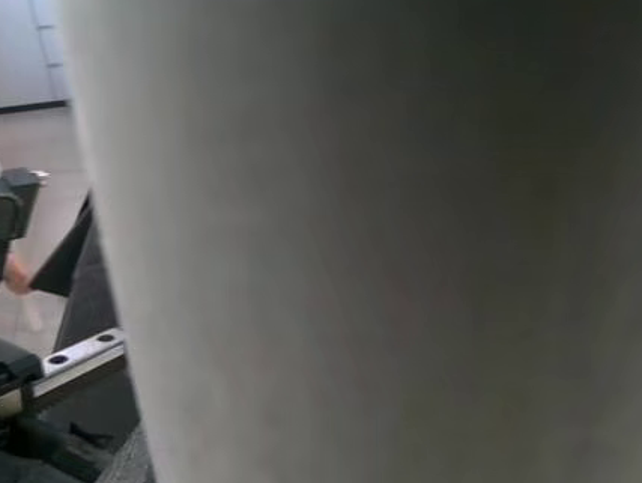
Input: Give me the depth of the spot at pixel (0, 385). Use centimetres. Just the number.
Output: 15.2
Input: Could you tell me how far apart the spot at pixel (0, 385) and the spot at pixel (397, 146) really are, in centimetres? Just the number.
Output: 14.8
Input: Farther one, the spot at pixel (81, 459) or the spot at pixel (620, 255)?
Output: spot at pixel (81, 459)
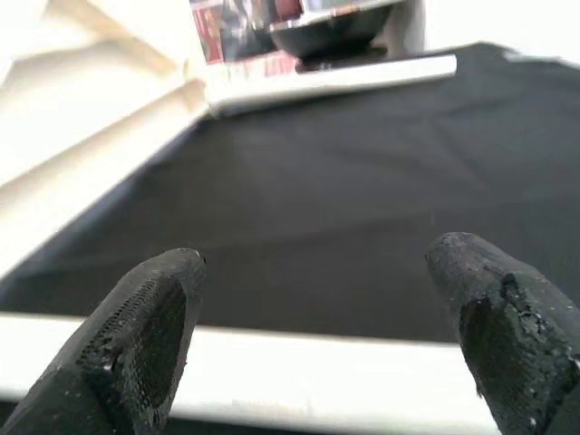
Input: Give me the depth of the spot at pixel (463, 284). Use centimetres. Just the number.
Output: 8.1
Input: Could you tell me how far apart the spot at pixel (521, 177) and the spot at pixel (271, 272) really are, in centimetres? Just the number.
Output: 19.8
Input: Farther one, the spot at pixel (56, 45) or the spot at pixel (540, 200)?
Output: spot at pixel (56, 45)
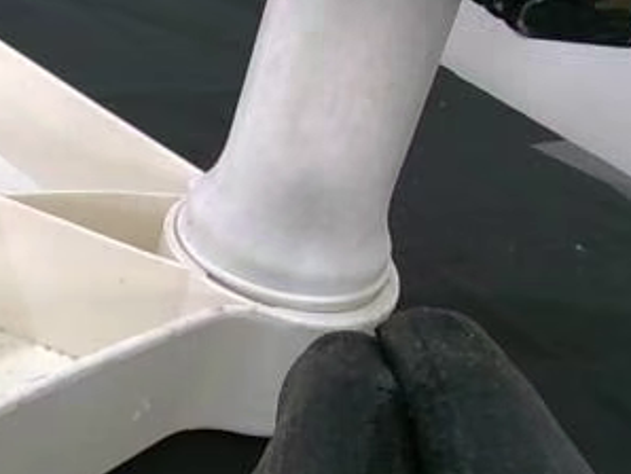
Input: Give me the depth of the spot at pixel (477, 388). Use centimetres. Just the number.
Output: 7.4
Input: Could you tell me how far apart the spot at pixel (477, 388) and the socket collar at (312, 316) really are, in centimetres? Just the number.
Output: 11.9
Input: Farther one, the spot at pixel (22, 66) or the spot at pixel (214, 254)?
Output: spot at pixel (22, 66)
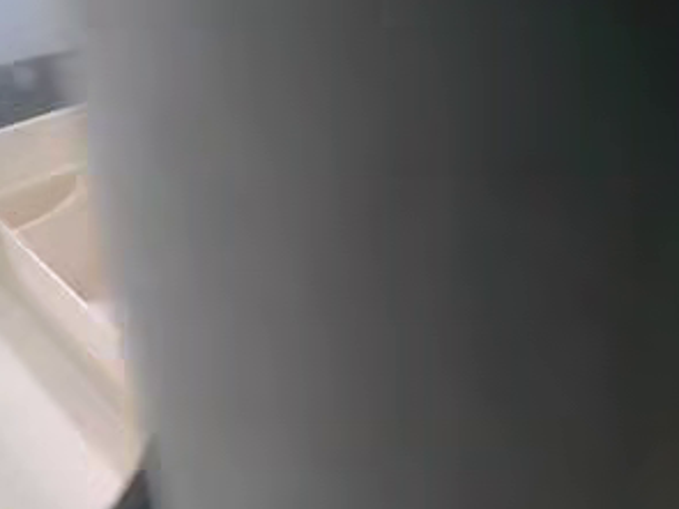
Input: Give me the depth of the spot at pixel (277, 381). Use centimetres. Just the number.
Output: 5.2
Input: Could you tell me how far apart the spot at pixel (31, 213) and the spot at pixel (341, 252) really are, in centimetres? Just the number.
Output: 35.4
